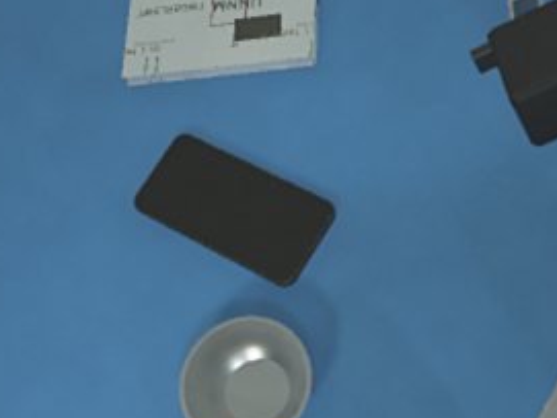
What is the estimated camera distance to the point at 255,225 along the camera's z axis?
59.7 centimetres

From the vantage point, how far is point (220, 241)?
1.964ft

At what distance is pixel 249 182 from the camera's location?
2.013 feet

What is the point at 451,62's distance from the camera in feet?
2.033

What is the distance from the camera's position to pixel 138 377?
0.579 metres

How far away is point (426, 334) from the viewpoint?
534mm

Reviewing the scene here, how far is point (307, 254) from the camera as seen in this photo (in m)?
0.576
